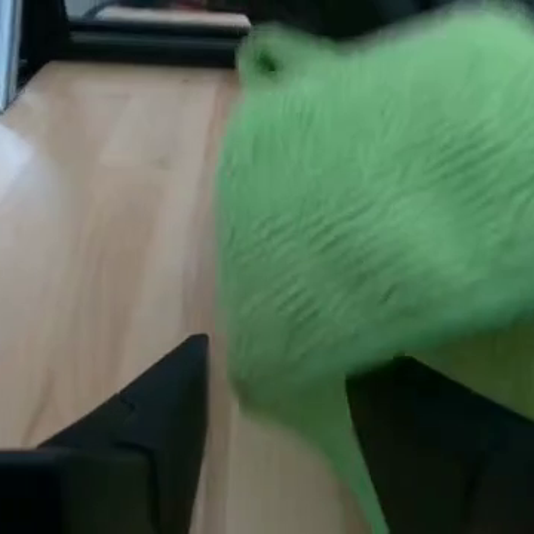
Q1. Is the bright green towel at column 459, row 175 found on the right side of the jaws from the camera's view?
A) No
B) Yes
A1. B

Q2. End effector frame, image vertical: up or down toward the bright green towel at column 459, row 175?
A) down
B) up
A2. B

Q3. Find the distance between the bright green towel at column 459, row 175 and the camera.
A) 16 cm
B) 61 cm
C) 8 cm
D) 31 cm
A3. C

